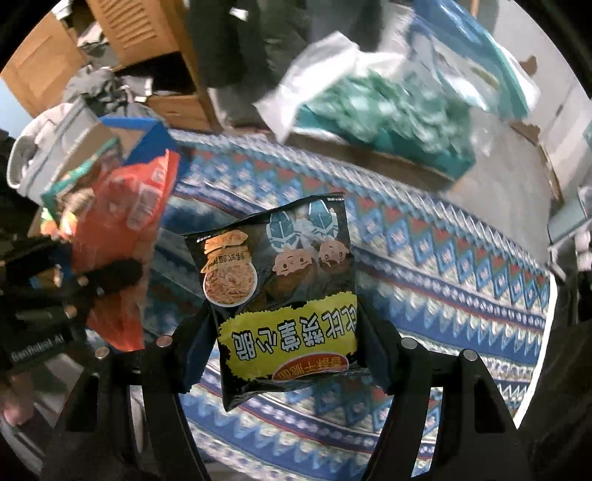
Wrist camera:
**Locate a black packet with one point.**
<281, 281>

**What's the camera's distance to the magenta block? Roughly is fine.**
No magenta block in this image

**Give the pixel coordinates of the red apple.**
Not in frame

